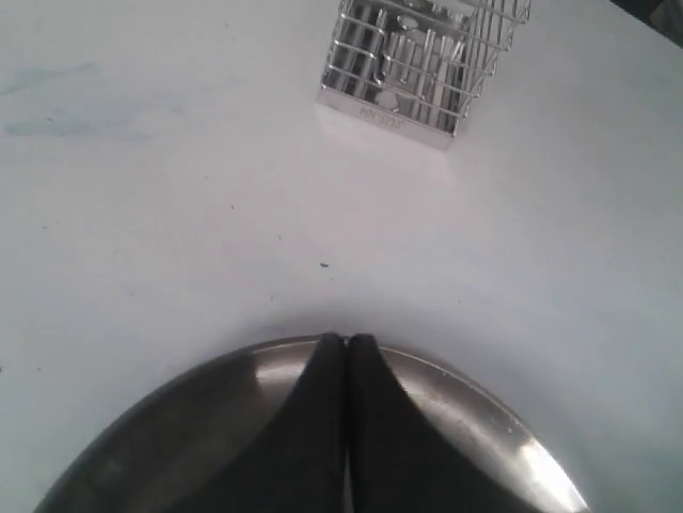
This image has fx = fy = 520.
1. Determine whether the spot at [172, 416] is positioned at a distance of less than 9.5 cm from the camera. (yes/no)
no
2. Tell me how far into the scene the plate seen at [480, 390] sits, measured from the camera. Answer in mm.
approximately 258 mm
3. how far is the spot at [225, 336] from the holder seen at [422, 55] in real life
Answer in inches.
approximately 11.0 in
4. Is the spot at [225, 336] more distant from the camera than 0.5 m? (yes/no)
no
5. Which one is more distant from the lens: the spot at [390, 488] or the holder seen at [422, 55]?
the holder seen at [422, 55]
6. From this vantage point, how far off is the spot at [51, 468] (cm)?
approximately 20.6 cm
